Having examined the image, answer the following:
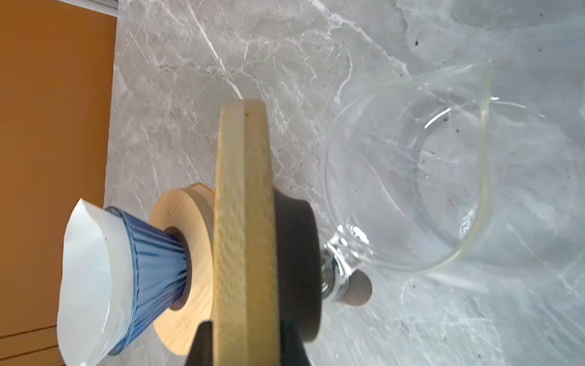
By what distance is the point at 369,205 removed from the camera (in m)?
0.296

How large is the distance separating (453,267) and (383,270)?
0.168ft

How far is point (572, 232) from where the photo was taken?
21.6 cm

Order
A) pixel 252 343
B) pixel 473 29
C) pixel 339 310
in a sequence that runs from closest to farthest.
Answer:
pixel 252 343 → pixel 473 29 → pixel 339 310

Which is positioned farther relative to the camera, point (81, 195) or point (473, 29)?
point (81, 195)

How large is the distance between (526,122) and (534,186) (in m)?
0.034

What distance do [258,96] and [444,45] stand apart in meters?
0.194

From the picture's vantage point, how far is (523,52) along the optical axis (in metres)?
0.226

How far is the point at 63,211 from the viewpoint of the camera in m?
0.706

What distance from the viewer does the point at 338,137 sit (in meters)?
0.316

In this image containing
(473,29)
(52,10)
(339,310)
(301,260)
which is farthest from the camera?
(52,10)

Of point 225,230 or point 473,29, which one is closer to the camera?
point 225,230

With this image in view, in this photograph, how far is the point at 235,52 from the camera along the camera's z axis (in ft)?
1.373

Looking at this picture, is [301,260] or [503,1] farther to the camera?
[503,1]

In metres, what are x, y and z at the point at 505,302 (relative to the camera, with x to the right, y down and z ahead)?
(0.119, 0.061, 0.239)

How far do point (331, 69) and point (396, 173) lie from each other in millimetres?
102

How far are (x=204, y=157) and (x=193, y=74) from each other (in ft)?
0.367

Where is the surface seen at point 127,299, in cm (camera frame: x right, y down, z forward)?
(-10.4, 6.7, 23.7)

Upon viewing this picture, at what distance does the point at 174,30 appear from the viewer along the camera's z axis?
52.8cm

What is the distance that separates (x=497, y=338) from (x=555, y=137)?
112 millimetres

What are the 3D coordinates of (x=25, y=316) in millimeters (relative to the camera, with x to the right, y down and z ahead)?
(-493, 227, 683)

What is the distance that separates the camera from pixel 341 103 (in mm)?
316

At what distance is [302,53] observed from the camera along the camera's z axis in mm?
346
